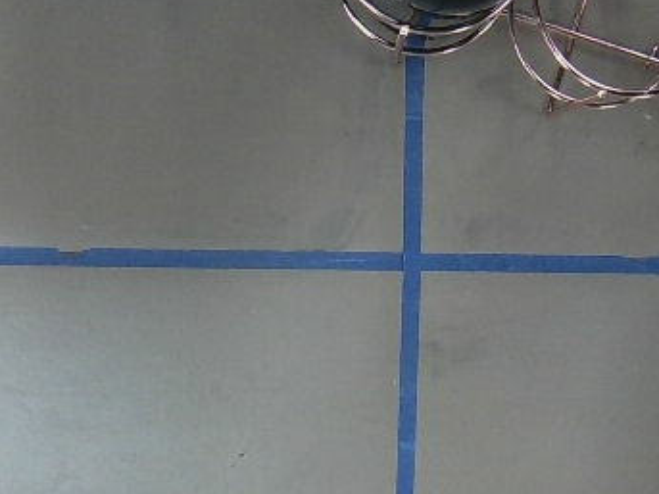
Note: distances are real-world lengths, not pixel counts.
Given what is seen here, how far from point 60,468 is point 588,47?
366mm

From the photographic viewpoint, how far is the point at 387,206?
481 millimetres

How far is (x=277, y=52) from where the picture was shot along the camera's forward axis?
0.48 m

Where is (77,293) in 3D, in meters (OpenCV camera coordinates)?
(-0.134, 0.025, 0.487)

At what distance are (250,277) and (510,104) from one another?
167 mm

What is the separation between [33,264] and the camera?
48.6 centimetres

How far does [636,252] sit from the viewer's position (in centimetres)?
47.9

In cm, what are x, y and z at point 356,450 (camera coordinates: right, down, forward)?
(1.5, 11.4, 48.9)

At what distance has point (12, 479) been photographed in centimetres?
49.3

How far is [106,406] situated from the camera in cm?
49.0

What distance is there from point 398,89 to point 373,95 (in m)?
0.01

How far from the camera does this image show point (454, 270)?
18.97 inches

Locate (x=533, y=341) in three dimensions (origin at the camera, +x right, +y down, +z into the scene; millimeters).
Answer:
(113, 52, 483)

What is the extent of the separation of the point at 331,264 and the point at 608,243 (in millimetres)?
152

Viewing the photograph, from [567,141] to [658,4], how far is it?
0.09m

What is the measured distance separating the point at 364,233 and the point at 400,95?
0.248ft

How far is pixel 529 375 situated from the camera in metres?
0.48

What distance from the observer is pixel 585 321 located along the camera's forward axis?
482 mm
